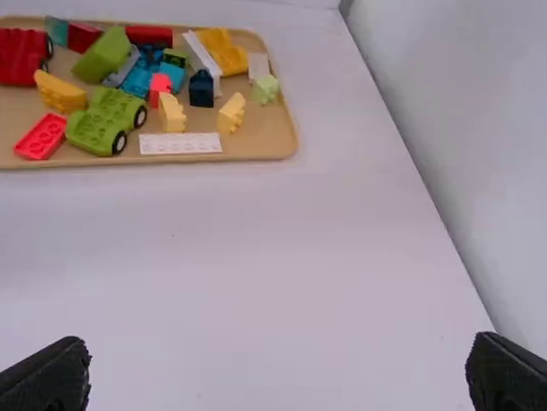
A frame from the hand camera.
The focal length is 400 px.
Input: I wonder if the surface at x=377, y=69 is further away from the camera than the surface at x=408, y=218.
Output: Yes
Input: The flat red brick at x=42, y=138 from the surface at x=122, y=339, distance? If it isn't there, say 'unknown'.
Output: 0.242 m
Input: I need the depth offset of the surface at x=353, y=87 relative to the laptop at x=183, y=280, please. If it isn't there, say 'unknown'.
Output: unknown
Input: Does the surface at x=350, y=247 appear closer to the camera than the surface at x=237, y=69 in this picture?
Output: Yes
